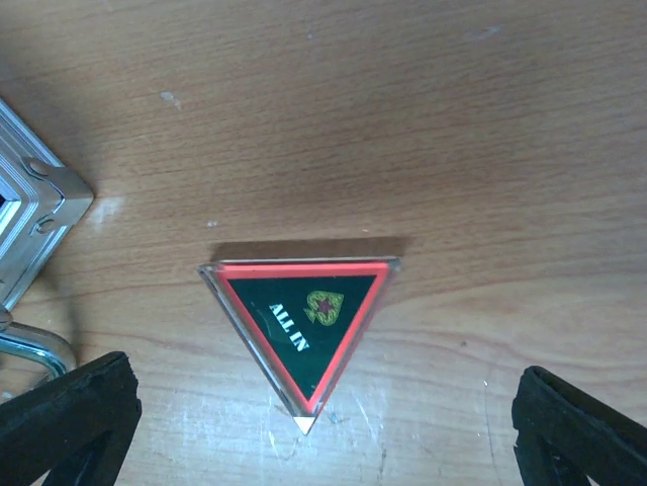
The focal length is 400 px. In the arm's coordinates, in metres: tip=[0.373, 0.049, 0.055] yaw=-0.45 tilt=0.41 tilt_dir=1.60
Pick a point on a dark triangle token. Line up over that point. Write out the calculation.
Dark triangle token: pixel (299, 313)
Where the gripper would land: (352, 324)
Gap right in the picture: about -0.018 m
Gap up in the picture: about 0.003 m
Picture right, in the arm's axes = (cos(yaw), sin(yaw)) = (cos(-0.45), sin(-0.45)) = (0.900, -0.435)
Picture up, in the arm's axes = (-sin(yaw), cos(yaw)) = (0.435, 0.900)
Move = gap right * picture right + gap up * picture up = -0.018 * (0.900, -0.435) + 0.003 * (0.435, 0.900) = (-0.015, 0.011) m
New position = tip + move = (0.373, 0.049) + (-0.015, 0.011) = (0.358, 0.060) m
Length of the move = sqrt((-0.015)^2 + 0.011^2) = 0.019 m
Lined up before moving (within 0.02 m)? 0.019 < 0.02, so yes
